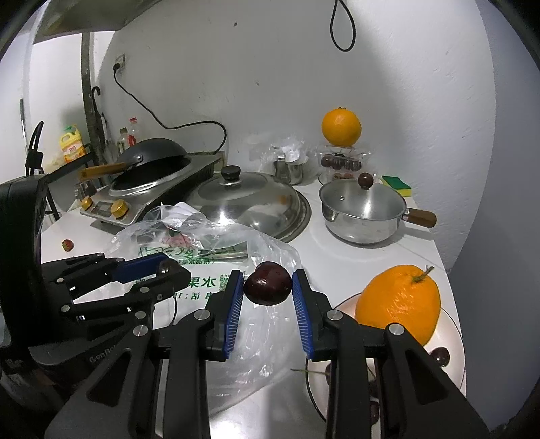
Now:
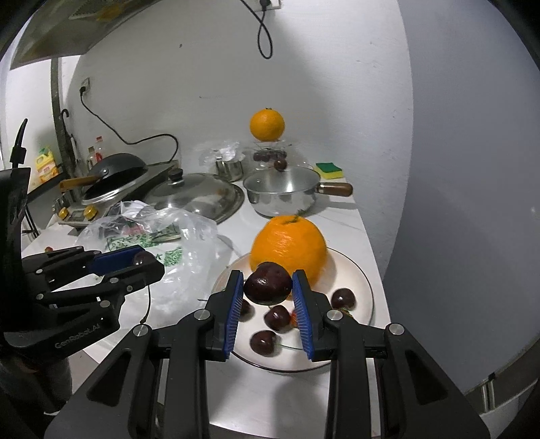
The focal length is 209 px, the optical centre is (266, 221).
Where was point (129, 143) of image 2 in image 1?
[168, 127]
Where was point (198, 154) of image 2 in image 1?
[249, 147]
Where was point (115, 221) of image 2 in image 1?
[153, 227]
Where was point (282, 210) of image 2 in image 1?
[361, 236]
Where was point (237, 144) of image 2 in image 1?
[302, 143]
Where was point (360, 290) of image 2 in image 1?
[454, 348]
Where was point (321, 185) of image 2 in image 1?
[407, 211]
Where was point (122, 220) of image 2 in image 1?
[161, 226]
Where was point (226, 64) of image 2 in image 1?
[289, 50]
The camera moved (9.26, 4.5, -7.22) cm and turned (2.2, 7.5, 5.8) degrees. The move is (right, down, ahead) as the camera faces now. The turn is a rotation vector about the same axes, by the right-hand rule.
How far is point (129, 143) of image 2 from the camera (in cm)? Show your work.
Same point in image 1: (168, 127)
Lens distortion: too large to triangulate
Depth: about 75.2 cm
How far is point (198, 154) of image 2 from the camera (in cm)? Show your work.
Same point in image 1: (249, 147)
Lens distortion: too large to triangulate
Depth: about 73.6 cm
